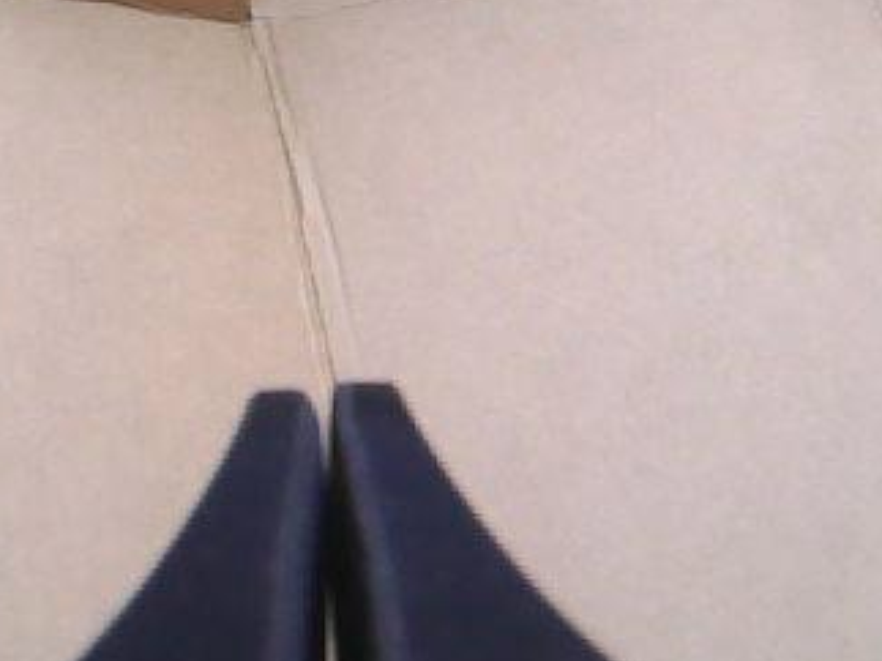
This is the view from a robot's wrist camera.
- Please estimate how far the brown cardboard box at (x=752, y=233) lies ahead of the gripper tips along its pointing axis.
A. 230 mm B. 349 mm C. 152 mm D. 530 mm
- A. 230 mm
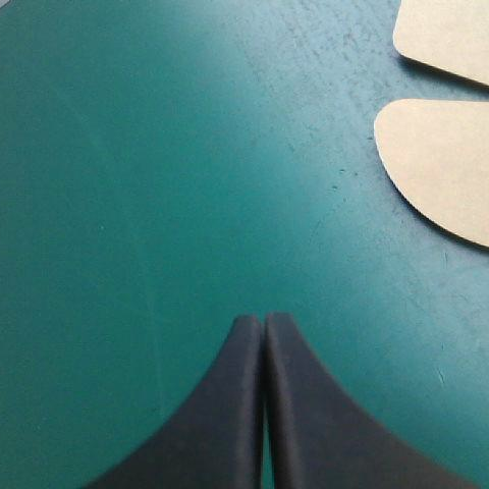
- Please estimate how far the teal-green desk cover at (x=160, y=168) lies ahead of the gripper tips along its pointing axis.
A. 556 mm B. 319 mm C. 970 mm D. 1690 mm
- B. 319 mm
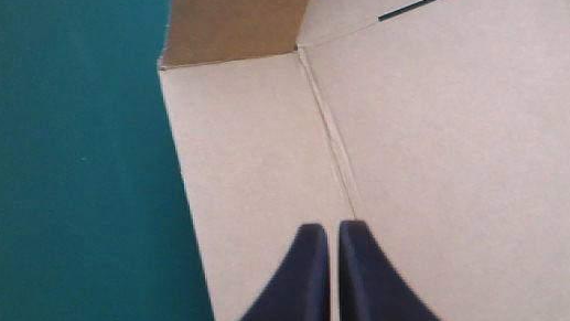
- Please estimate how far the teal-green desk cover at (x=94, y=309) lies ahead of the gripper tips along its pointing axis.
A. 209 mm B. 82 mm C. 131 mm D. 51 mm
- A. 209 mm
